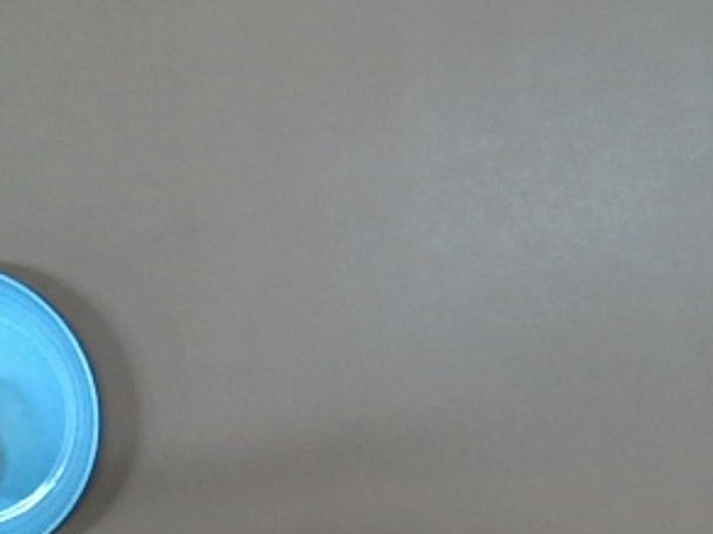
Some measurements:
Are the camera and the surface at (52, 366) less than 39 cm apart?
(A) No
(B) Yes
(A) No
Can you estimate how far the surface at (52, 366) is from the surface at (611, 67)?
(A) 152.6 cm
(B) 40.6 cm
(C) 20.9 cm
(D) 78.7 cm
(B) 40.6 cm
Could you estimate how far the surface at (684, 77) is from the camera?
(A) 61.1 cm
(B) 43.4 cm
(A) 61.1 cm
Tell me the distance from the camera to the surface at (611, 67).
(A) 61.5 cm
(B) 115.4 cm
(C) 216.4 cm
(A) 61.5 cm
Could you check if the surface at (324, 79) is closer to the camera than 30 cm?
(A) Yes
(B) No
(B) No
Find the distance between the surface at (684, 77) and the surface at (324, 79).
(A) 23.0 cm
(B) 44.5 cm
(A) 23.0 cm
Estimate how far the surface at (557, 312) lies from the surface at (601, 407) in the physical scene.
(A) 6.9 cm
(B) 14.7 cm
(A) 6.9 cm
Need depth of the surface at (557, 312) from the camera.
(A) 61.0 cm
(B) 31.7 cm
(A) 61.0 cm
